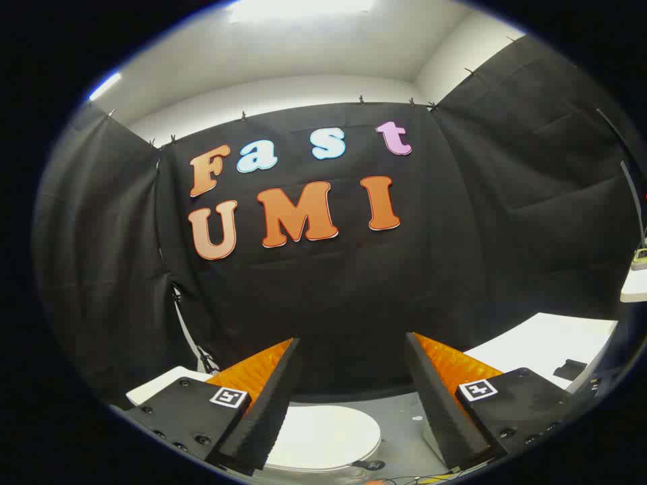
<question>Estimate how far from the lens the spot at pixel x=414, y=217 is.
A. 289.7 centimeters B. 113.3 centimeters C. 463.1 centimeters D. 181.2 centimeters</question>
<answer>B</answer>
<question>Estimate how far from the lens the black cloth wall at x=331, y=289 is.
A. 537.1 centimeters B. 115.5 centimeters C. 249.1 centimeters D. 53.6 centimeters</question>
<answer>B</answer>
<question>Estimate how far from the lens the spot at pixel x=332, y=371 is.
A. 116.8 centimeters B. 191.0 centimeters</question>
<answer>A</answer>
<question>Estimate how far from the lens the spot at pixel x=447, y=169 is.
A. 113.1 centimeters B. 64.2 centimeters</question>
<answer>A</answer>
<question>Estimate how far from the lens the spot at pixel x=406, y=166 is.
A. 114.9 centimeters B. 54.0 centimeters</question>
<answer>A</answer>
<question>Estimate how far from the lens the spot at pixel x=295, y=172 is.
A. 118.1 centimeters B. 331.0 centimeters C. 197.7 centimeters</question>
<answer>A</answer>
